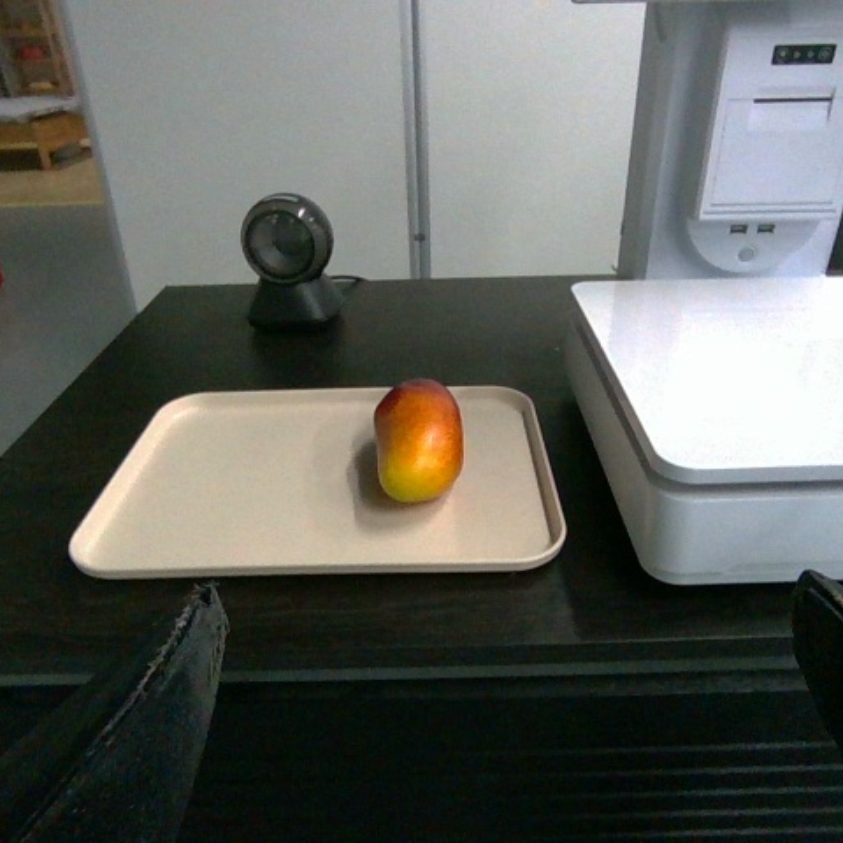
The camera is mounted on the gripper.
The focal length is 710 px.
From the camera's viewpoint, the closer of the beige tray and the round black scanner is the beige tray.
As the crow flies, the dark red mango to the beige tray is 126 mm.
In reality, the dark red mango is 58 mm wide.
